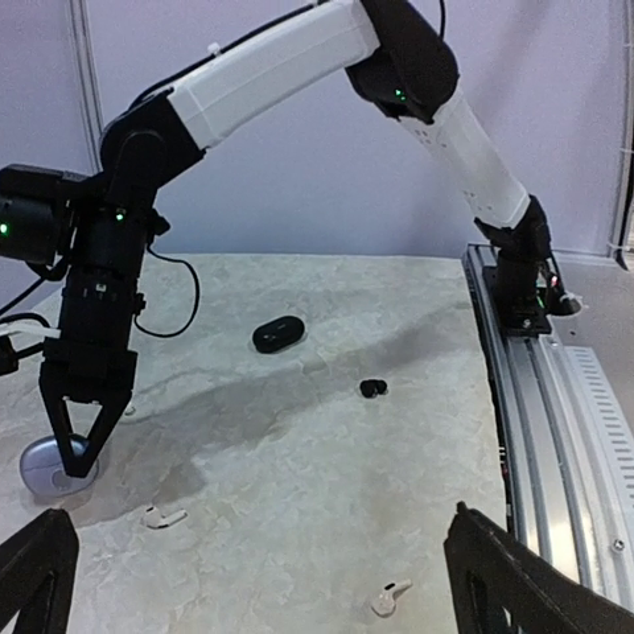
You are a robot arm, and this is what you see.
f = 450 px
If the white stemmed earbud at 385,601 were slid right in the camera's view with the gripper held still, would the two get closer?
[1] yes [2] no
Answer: 2
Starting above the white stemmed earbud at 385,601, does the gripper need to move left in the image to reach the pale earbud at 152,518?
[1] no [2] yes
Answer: 2
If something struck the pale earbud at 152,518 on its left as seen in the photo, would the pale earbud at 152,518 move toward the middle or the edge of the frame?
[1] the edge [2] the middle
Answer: 2
